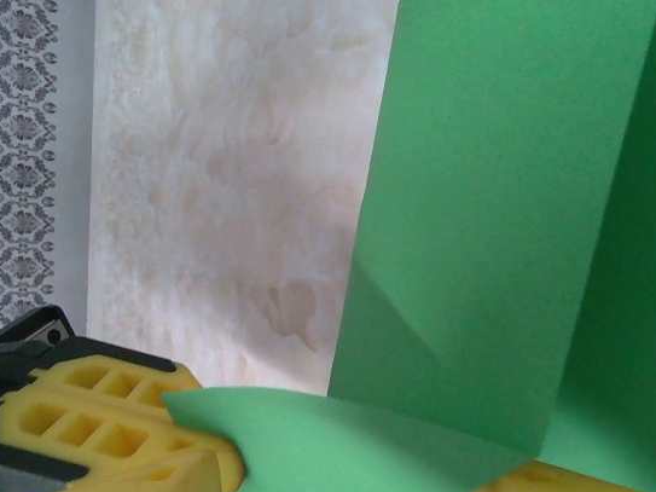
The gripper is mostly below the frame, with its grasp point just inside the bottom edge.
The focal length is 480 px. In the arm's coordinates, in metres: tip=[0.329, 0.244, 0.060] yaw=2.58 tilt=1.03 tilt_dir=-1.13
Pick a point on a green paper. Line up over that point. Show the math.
Green paper: pixel (353, 484)
Where the gripper would land: (369, 469)
Offset right in the image ≈ -0.009 m
Offset up in the image ≈ -0.006 m
Image right, in the arm's axes = (cos(yaw), sin(yaw)) = (cos(2.58), sin(2.58)) = (-0.846, 0.533)
Image up, in the arm's axes = (-sin(yaw), cos(yaw)) = (-0.533, -0.846)
Move = offset right × image right + offset up × image up = -0.009 × (-0.846, 0.533) + (-0.006) × (-0.533, -0.846) = (0.011, 0.000) m
New position = tip + move = (0.329, 0.244) + (0.011, 0.000) = (0.340, 0.244) m
Length of the move = √(0.011² + 0.000²) = 0.011 m
Lined up already (within 0.02 m)? 0.011 < 0.02, so yes
